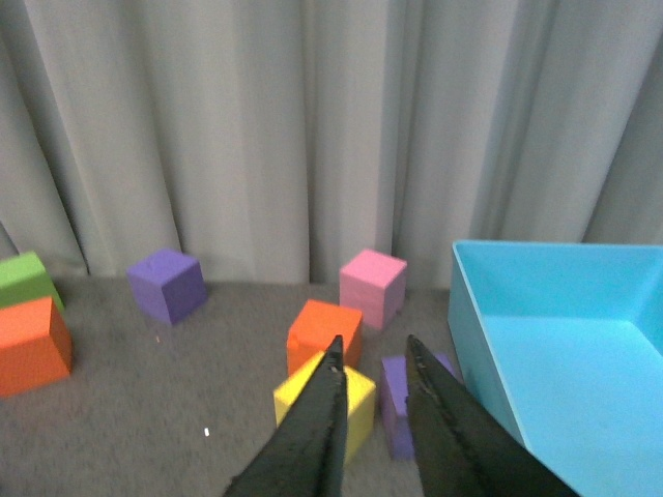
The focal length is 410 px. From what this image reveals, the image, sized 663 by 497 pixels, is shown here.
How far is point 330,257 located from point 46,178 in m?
0.370

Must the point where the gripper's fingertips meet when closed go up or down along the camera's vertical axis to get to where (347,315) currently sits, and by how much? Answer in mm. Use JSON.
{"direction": "down", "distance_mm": 38}

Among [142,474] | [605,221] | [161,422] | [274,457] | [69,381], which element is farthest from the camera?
[605,221]

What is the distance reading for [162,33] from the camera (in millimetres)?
432

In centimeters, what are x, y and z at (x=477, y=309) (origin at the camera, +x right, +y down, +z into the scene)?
(12.3, 4.7, 35.0)

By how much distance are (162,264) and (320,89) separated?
0.280m

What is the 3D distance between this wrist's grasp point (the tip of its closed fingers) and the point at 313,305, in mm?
324

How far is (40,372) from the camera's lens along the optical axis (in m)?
0.406

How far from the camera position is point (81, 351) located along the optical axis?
1.500 ft

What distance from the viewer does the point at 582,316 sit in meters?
0.498

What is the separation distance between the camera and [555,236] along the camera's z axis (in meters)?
0.537

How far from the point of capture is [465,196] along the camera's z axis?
50.6cm

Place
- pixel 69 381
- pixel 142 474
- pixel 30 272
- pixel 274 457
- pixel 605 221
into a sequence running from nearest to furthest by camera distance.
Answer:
1. pixel 274 457
2. pixel 142 474
3. pixel 69 381
4. pixel 30 272
5. pixel 605 221

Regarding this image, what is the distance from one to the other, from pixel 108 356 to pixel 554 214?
563 millimetres

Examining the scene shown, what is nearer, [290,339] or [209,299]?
[290,339]

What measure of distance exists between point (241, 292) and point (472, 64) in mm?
390

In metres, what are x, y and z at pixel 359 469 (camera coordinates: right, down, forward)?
(0.023, 0.177, 0.336)

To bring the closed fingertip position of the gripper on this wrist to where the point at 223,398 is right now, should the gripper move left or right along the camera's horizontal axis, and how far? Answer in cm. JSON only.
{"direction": "left", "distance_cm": 11.4}

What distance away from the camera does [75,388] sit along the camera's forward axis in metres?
0.411

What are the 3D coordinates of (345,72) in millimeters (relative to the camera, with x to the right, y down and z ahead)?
(14, -195, 443)

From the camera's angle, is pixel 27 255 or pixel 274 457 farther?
pixel 27 255

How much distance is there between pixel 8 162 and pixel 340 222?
0.397 meters

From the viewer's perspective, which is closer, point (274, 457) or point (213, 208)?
point (274, 457)

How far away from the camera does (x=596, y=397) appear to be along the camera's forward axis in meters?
0.400

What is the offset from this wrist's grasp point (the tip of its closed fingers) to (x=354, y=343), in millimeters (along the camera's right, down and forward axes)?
(14, 64, 300)

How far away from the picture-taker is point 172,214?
1.746ft

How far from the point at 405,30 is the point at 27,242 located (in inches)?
20.96
